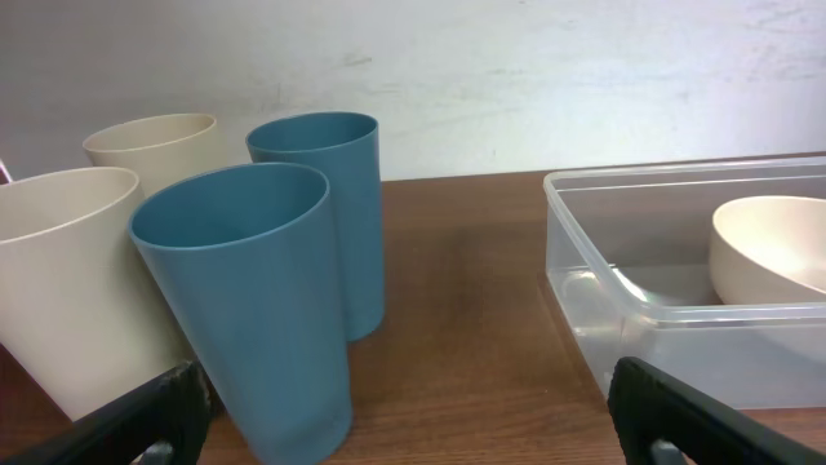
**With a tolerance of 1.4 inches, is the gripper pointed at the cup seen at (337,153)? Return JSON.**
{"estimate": false}

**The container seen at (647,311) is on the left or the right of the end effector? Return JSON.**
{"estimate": "right"}

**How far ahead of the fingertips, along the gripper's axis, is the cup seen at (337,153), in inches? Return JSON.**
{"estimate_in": 7.6}

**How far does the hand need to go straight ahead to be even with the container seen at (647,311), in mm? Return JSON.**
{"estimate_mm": 109}

